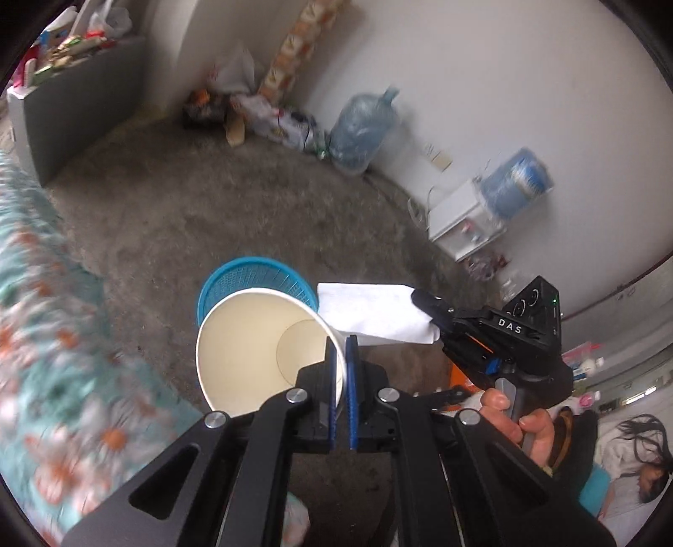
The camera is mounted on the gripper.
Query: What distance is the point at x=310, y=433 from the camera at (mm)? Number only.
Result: 73
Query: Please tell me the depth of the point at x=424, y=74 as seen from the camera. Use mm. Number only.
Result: 943
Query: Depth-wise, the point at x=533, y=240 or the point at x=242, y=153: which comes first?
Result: point at x=242, y=153
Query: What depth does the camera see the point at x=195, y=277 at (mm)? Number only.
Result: 650
